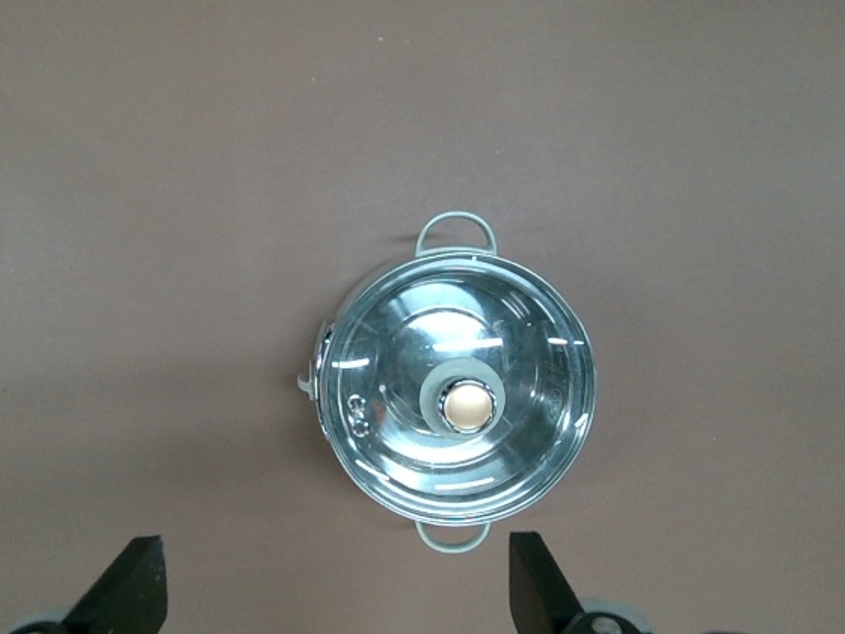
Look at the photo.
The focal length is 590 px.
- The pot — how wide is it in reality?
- 25.3 centimeters
